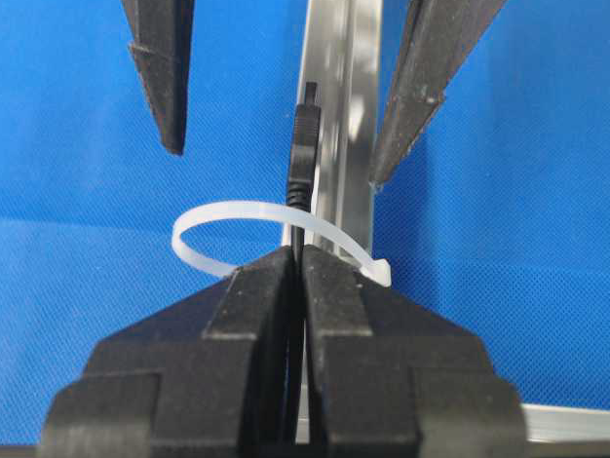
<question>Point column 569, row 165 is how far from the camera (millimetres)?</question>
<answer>253 mm</answer>
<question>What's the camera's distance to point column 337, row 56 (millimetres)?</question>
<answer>243 mm</answer>
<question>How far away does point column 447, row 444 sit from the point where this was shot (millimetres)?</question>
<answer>65 mm</answer>
